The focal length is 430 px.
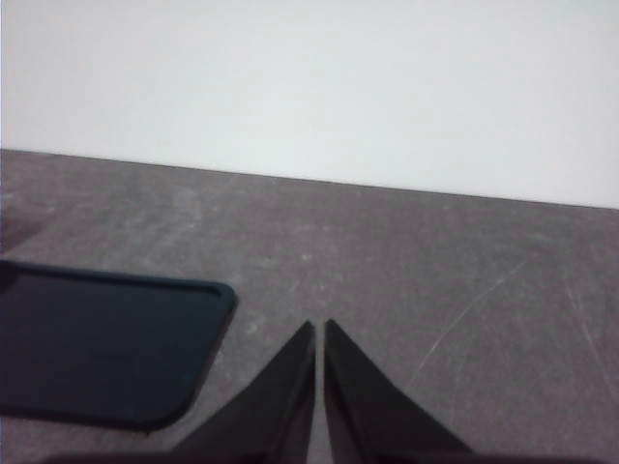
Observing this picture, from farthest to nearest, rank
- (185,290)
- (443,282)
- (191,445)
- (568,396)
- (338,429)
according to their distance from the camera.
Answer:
(443,282) → (185,290) → (568,396) → (338,429) → (191,445)

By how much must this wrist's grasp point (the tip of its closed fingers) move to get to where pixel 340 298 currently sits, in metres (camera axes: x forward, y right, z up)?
(0.291, 0.022, -0.035)

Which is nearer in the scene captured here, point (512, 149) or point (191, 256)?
point (191, 256)

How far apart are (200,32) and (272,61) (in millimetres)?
113

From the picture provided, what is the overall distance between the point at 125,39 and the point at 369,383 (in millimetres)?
727

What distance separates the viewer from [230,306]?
1.252ft

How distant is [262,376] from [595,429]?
30.3cm

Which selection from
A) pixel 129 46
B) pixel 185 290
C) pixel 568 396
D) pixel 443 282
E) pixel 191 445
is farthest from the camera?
pixel 129 46

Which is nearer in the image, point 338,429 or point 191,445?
point 191,445

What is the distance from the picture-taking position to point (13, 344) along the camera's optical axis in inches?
12.59

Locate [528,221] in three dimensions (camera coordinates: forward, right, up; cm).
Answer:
(63.4, 30.6, 1.3)

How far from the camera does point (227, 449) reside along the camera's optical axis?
0.217 ft

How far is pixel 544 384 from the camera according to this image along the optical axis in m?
0.331

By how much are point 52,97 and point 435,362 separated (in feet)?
2.347

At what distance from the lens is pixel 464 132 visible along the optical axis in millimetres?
672

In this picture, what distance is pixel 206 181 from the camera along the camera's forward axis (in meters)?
0.684

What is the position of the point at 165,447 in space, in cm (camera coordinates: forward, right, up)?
(25.7, -8.9, -12.7)

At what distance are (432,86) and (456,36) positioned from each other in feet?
0.238

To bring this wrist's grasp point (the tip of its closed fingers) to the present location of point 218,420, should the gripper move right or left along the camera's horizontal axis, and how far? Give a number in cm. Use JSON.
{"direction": "left", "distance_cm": 1.8}

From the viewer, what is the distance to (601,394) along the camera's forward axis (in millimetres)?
325

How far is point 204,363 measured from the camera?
1.037 feet

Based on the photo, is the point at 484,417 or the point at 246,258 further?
the point at 246,258

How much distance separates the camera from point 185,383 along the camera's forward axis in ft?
0.973

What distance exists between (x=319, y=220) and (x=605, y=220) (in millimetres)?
442

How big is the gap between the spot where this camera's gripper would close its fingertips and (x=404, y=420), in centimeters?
5.1

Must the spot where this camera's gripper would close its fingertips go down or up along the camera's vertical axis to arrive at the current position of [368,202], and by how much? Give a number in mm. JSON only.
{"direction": "up", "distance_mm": 72}

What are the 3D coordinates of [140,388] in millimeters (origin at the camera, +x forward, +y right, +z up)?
(291, -117, -105)
